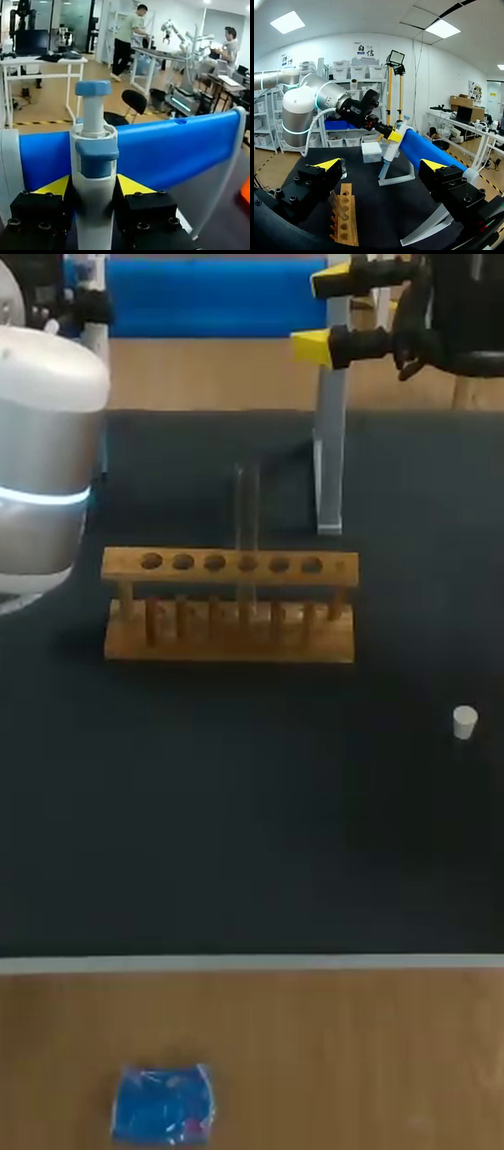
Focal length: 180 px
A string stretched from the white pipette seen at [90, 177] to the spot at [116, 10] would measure 4.79 m.
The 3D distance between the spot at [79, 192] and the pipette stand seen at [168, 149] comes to 0.09 m.
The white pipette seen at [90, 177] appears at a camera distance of 0.09 m.
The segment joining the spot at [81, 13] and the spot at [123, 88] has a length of 3.48 m.
